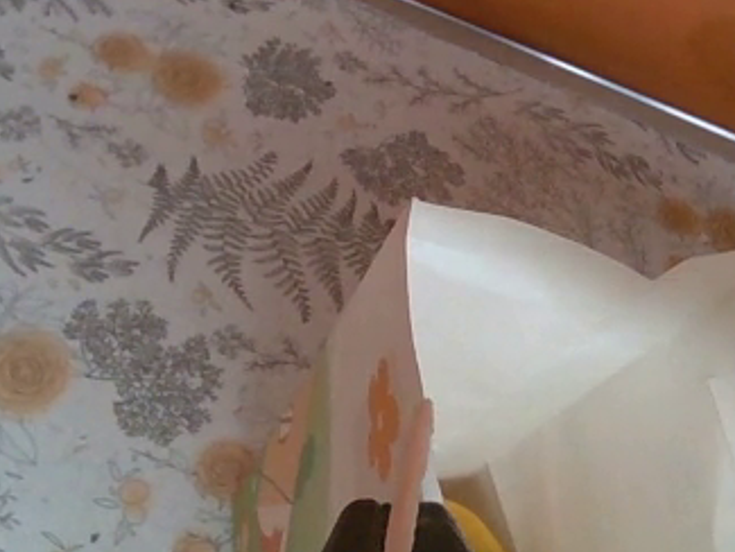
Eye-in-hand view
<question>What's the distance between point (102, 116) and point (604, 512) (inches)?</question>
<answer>13.9</answer>
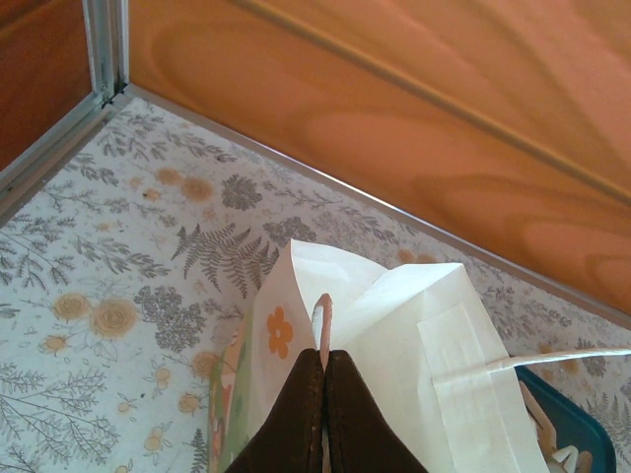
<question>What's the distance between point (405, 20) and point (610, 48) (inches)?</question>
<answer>8.9</answer>
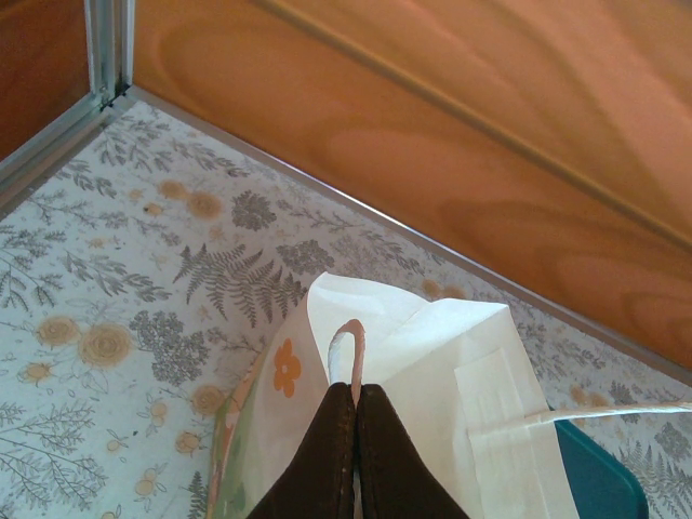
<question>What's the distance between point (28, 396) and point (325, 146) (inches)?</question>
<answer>17.1</answer>
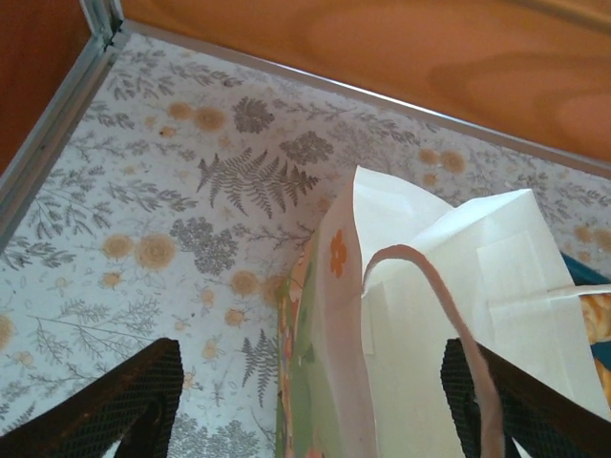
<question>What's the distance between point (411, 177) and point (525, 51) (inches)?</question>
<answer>8.9</answer>
